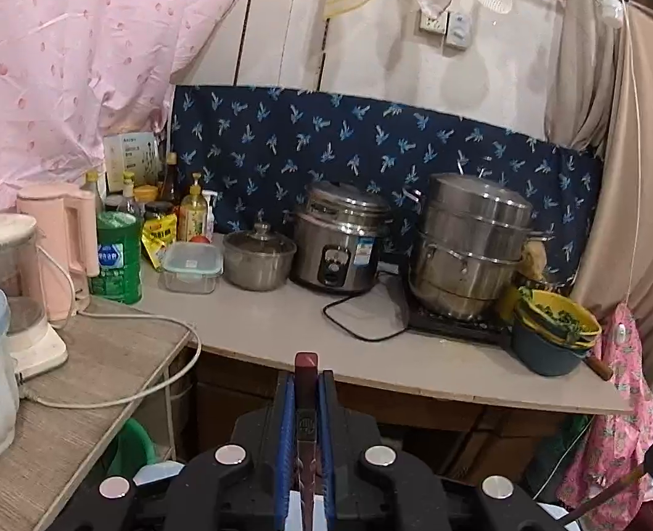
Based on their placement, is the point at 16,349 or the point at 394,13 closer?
the point at 16,349

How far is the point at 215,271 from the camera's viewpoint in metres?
0.845

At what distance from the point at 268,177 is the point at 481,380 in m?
0.868

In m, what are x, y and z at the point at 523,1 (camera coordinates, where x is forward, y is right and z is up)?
(0.979, 0.718, 0.951)

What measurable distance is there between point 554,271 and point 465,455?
2.071 ft

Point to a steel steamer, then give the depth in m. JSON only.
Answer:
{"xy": [472, 246], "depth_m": 0.812}

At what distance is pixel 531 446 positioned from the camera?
0.868 metres

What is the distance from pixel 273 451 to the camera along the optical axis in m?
0.078

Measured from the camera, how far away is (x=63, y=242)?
1.808ft

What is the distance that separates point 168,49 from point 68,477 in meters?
1.052

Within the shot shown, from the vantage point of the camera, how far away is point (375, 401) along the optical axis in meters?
0.805

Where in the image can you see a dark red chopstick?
(306, 456)

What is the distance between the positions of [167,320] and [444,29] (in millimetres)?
1176

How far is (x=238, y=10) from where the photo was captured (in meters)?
1.076

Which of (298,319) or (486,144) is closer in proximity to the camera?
(298,319)

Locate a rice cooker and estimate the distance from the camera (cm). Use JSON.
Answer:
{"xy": [339, 246], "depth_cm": 92.9}

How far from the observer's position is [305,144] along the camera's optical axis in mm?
1127

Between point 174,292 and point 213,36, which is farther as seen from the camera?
point 213,36

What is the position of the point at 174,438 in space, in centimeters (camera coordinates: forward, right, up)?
(81.0, -37.2, -42.4)

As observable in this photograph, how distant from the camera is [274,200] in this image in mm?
1220
